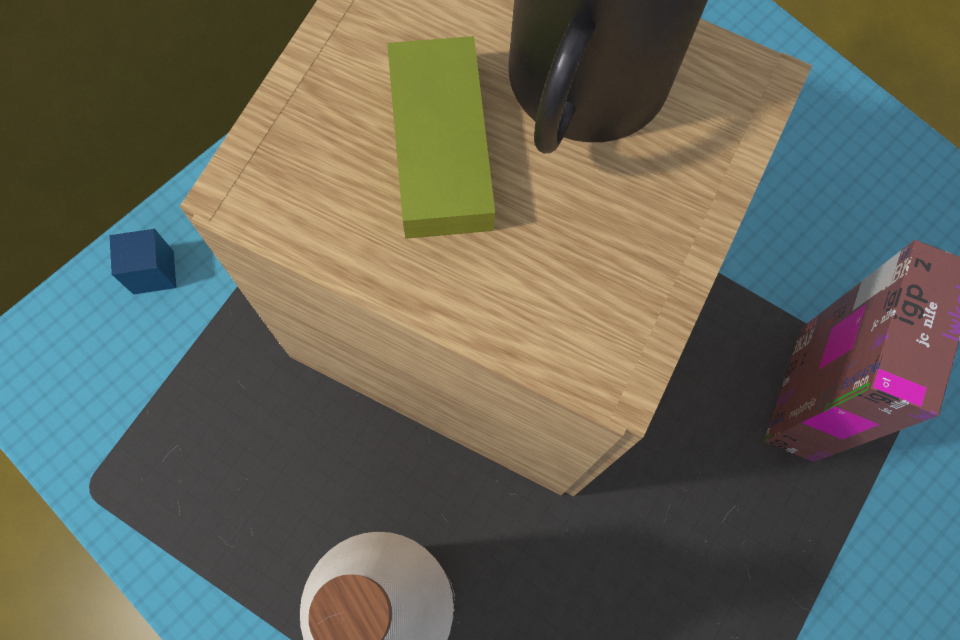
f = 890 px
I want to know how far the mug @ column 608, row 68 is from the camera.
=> 14.9 inches
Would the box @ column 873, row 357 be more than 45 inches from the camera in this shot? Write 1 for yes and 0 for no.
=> 0
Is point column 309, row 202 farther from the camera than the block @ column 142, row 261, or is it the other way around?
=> the block @ column 142, row 261
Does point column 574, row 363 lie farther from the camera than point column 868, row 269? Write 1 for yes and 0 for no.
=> 0
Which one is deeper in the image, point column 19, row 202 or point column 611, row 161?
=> point column 19, row 202
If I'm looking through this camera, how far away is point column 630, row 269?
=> 16.6 inches
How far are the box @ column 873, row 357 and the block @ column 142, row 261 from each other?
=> 19.3 inches
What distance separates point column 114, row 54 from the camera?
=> 34.0 inches
